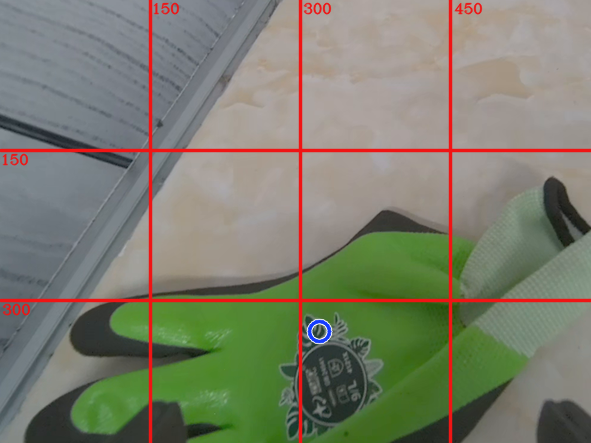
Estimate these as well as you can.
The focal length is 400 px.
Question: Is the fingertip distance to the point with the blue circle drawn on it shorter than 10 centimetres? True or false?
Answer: True.

